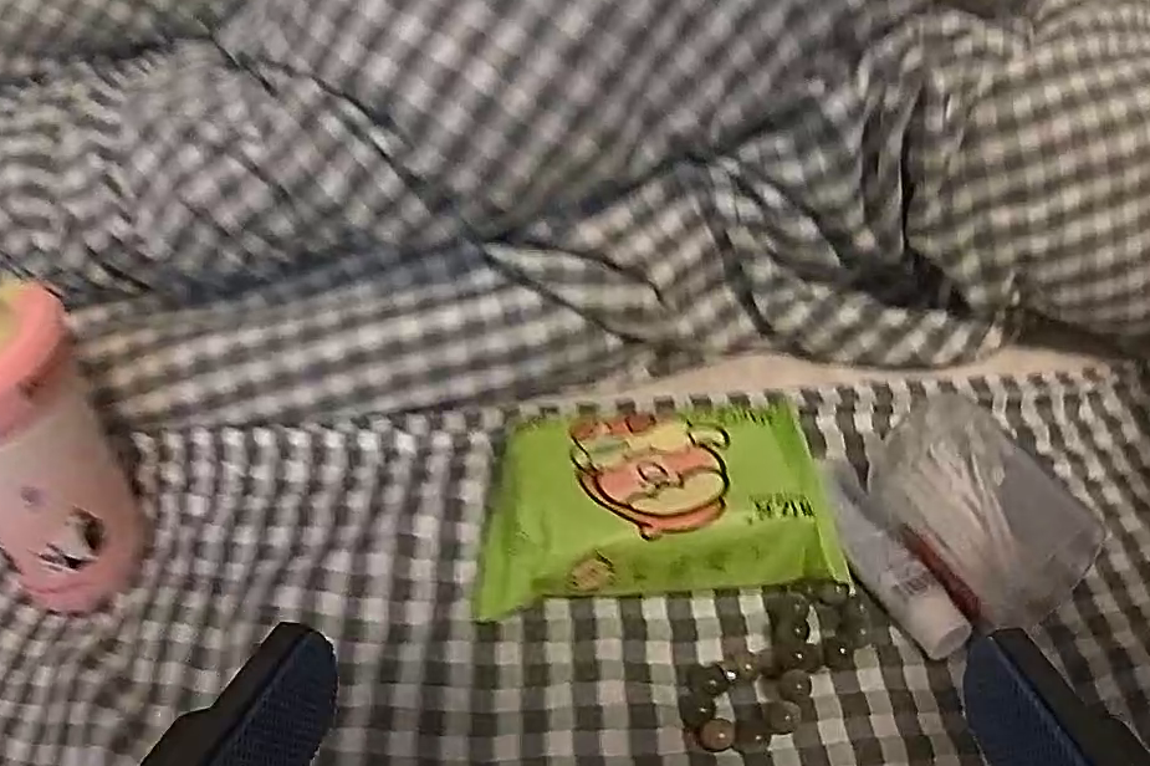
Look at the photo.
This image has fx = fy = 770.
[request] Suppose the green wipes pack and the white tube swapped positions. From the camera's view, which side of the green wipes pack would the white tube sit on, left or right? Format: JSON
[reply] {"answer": "left"}
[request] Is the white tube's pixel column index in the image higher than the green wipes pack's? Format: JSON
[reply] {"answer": "yes"}
